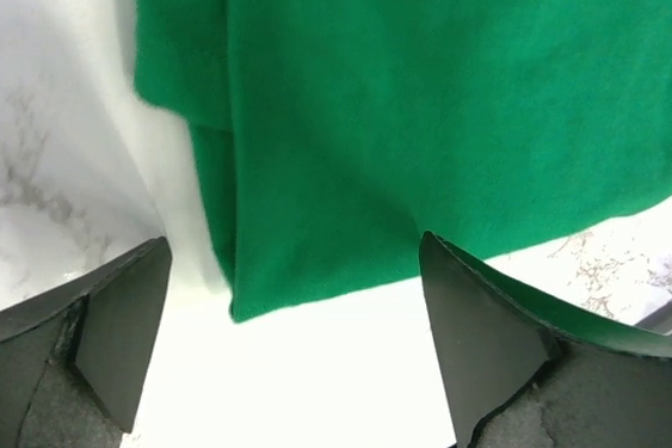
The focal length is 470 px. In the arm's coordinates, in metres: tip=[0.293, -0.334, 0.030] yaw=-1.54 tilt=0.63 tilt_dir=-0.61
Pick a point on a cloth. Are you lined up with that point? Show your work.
Cloth: pixel (389, 72)
Going straight down, the gripper lands at: (291, 249)
Gap right in the image ≈ 0.029 m
Gap up in the image ≈ 0.054 m
Image right, in the arm's axes = (cos(yaw), sin(yaw)) = (cos(-1.54), sin(-1.54)) = (0.031, -1.000)
Image up, in the arm's axes = (-sin(yaw), cos(yaw)) = (1.000, 0.031)
Move = gap right × image right + gap up × image up = 0.029 × (0.031, -1.000) + 0.054 × (1.000, 0.031) = (0.055, -0.027) m
Goal = tip + move = (0.293, -0.334) + (0.055, -0.027) = (0.348, -0.361) m
Distance to move = √(0.055² + (-0.027)²) = 0.061 m
Lined up (within 0.02 m)? 0.061 ≥ 0.02, so no
